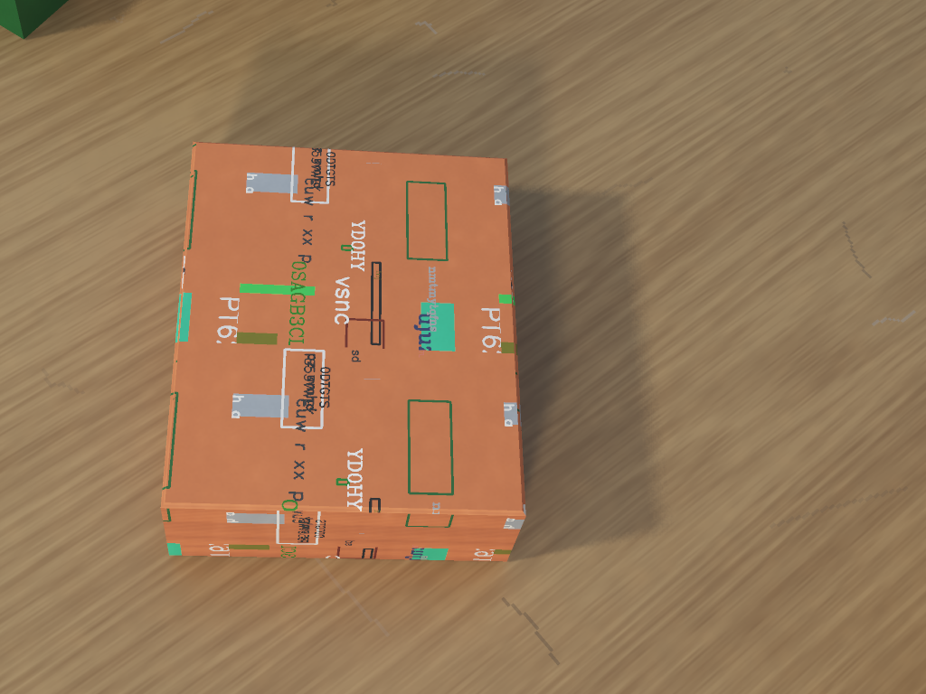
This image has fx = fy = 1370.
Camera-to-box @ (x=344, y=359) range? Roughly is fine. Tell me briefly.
That's 28 cm.
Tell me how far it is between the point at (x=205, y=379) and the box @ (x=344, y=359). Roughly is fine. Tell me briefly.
~3 cm
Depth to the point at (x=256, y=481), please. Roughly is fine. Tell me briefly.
Approximately 26 cm.
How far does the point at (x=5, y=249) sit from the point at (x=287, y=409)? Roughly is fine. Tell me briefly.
Estimated: 9 cm.
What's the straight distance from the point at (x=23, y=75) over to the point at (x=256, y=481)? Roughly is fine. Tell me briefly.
Straight line: 14 cm.
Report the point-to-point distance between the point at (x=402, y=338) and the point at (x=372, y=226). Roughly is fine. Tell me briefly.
Roughly 3 cm in a straight line.
